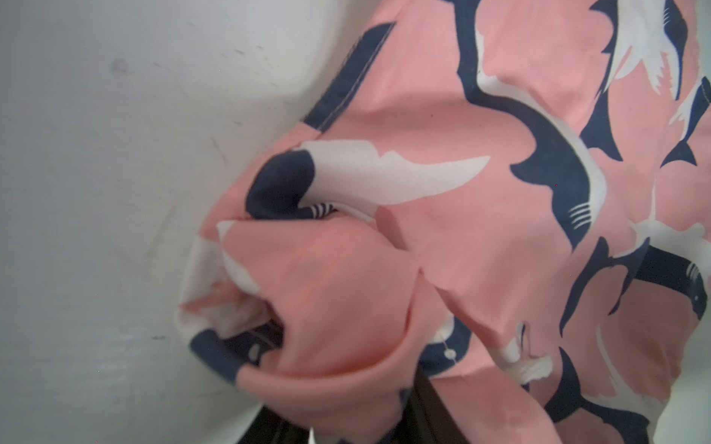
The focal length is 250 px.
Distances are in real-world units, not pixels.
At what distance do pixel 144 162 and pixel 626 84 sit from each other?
22.6 centimetres

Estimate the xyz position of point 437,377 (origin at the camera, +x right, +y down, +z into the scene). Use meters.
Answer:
(0.026, 0.046, 0.081)

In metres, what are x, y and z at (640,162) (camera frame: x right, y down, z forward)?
(0.176, -0.034, 0.156)

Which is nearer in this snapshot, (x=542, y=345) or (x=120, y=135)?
(x=120, y=135)

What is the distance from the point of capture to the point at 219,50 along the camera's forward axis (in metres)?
0.071

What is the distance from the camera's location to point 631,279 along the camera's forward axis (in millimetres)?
169

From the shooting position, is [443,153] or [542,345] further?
[542,345]

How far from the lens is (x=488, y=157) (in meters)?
0.100

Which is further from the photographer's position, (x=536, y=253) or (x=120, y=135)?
(x=536, y=253)

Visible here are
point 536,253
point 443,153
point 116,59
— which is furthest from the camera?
point 536,253

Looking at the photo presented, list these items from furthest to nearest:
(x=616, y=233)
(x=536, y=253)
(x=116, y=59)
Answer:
(x=616, y=233) > (x=536, y=253) > (x=116, y=59)

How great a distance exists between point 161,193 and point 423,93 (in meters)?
0.089

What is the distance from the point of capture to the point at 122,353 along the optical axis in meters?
0.072

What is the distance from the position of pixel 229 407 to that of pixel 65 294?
0.056m

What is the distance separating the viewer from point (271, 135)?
7.9 centimetres

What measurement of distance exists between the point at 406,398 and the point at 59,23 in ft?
0.404

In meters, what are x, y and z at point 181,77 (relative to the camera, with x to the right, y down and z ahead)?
(-0.048, -0.037, 0.069)

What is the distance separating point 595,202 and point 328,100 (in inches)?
5.66

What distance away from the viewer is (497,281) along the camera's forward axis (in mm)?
110

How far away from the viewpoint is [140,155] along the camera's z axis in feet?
0.222

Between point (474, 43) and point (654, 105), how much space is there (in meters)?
0.148

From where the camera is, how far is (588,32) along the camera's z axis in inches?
4.80

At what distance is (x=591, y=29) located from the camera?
0.123m
